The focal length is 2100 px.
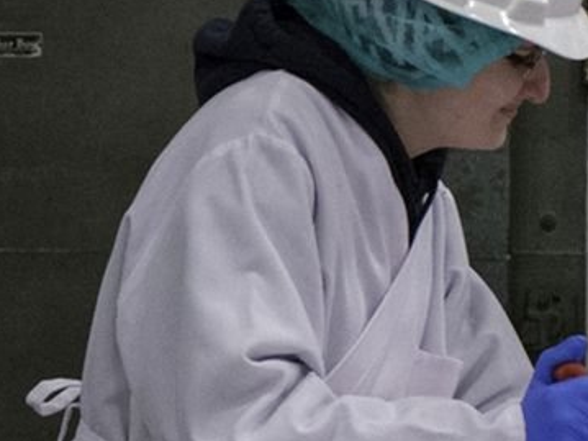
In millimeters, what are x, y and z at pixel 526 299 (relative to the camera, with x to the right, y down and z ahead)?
(421, 143, 3799)

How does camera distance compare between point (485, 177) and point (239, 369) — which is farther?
point (485, 177)

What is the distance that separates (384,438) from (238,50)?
19.3 inches

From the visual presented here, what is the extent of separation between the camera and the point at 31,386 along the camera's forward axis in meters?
4.02

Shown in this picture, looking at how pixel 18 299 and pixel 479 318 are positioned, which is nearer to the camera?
pixel 479 318

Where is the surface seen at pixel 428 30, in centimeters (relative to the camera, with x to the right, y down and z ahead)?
(14, -20, 217)

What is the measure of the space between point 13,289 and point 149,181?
1.82 metres

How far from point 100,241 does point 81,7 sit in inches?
17.1

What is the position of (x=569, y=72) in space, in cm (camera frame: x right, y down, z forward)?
(49, -27, 375)

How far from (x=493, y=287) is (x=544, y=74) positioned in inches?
57.8

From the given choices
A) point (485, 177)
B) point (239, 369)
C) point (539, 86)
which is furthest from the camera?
point (485, 177)

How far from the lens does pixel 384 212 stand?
2.25m

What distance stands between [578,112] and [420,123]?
4.97 ft

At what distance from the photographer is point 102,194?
3.95 metres

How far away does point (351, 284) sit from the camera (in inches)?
86.5

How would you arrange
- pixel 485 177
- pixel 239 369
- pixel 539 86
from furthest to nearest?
pixel 485 177 > pixel 539 86 > pixel 239 369

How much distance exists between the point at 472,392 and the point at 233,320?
0.54 meters

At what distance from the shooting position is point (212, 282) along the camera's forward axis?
2033 mm

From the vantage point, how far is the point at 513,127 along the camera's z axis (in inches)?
149

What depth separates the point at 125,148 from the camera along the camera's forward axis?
155 inches

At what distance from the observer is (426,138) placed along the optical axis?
2.32 meters

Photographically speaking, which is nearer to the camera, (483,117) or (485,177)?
(483,117)

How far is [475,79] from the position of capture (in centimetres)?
227
